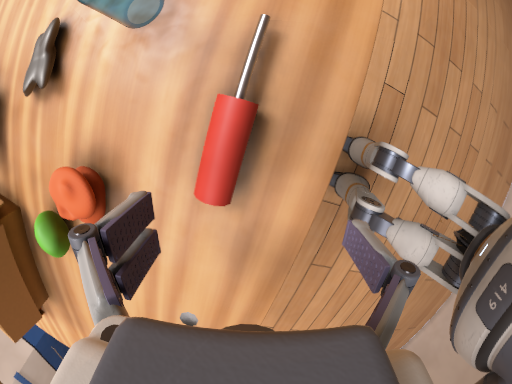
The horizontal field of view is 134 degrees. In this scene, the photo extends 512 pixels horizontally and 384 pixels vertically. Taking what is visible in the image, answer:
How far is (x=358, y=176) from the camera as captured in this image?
2.807 ft

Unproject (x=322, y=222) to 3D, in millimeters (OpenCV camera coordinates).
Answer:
(328, 150, 1040)

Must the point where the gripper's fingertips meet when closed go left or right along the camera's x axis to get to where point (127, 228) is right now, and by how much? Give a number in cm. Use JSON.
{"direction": "left", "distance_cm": 6.1}

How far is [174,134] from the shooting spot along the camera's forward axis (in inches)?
6.84

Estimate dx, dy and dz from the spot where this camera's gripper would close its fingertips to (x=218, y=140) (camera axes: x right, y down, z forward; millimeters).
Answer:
(-22, -58, 15)

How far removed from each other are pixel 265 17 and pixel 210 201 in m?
0.145

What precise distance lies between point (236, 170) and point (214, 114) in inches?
1.74

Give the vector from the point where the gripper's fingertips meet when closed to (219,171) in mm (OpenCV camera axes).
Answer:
(-23, -37, 23)

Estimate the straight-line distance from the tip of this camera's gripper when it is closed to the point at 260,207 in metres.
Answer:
0.068

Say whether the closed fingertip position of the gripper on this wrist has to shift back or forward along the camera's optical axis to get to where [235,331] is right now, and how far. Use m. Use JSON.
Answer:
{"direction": "back", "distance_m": 0.110}

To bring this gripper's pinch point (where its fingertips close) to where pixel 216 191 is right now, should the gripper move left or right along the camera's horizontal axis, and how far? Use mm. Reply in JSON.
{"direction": "left", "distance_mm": 26}

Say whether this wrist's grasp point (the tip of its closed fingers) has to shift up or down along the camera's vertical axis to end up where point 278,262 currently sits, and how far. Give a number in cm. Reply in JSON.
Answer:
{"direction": "down", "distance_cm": 5.1}

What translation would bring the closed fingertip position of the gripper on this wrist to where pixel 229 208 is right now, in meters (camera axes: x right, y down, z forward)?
(-0.021, -0.008, 0.067)

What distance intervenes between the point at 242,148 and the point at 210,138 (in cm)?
2.4

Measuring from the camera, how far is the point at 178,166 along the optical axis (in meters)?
0.184

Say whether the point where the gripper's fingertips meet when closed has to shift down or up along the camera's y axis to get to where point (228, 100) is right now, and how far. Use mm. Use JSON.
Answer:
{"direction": "up", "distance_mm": 84}

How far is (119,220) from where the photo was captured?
0.088 m

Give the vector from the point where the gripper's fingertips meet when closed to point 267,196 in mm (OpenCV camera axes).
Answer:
(14, -19, 63)

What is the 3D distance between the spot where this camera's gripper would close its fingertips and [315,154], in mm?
92

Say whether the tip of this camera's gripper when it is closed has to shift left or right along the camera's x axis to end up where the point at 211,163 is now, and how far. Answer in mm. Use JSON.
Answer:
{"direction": "left", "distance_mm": 28}
